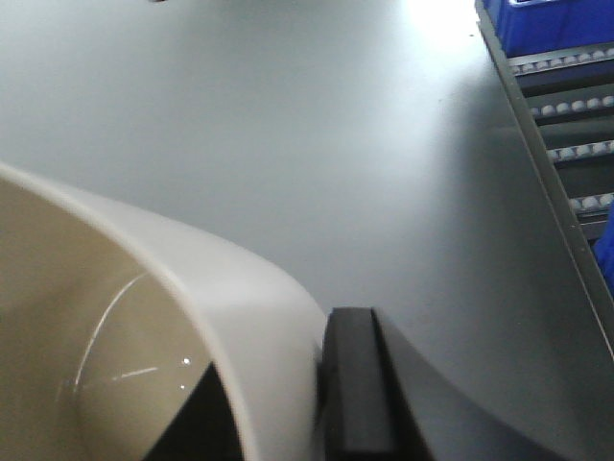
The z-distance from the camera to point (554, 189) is 1.04m.
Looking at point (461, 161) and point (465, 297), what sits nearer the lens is point (465, 297).
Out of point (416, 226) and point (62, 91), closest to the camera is point (416, 226).
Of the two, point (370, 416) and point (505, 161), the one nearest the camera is point (370, 416).
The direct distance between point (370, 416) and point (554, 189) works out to 1.09m.
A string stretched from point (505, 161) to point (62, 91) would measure 1.48m.
